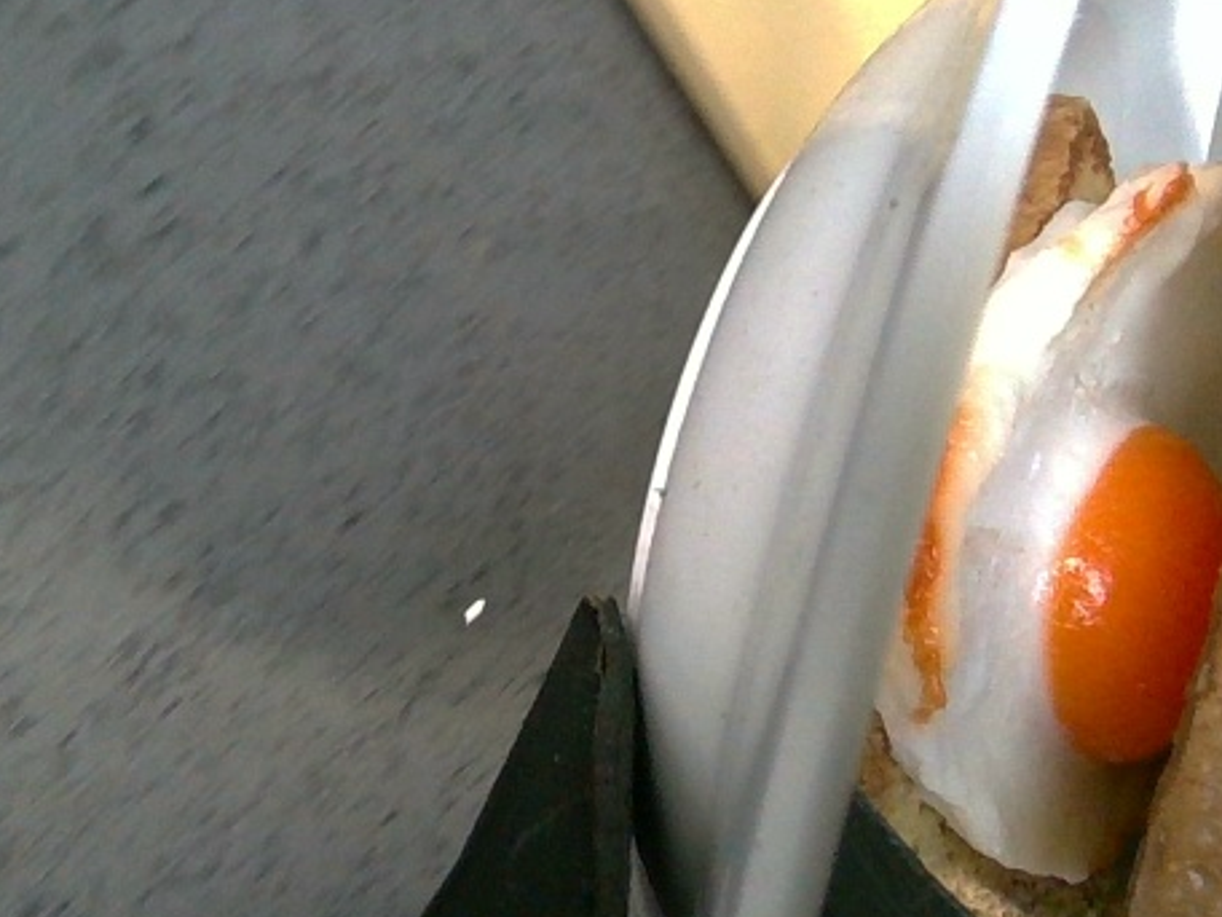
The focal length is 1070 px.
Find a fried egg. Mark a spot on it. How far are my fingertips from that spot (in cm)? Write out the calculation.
Where the fingertips would meet: pixel (631, 636), depth ≈ 10.2 cm
Fried egg: pixel (1124, 357), depth ≈ 11.8 cm
Forward = object depth - fingertip depth = 11.8 - 10.2 = 1.6 cm
Right of the fingertips ≈ 5.6 cm
Down from the fingertips ≈ -2.7 cm
Distance = sqrt(forward^2 + right^2 + down^2) = sqrt(1.6^2 + 5.6^2 + (-2.7)^2) = 6.4 cm
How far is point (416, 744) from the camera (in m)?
0.177
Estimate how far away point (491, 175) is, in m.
0.179
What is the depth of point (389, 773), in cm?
17.4
